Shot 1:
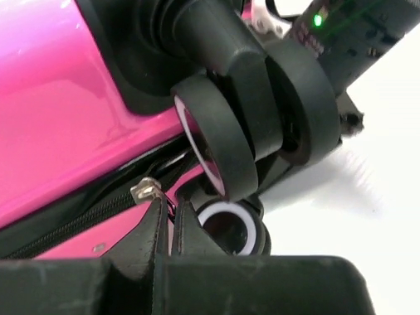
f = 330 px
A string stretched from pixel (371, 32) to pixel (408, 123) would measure 15 cm.
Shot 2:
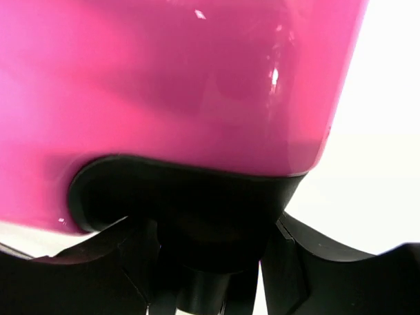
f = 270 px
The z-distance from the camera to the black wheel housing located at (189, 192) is 10 cm.
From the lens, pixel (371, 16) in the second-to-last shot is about 18 cm away.
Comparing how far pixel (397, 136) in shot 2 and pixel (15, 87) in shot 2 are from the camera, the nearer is pixel (15, 87) in shot 2.
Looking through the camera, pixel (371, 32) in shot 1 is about 18 cm away.
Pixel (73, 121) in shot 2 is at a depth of 10 cm.
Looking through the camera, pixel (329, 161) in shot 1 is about 29 cm away.
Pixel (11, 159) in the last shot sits 11 cm from the camera.
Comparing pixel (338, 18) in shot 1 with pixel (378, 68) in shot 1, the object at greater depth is pixel (378, 68) in shot 1.
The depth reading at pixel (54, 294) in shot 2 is 5 cm.
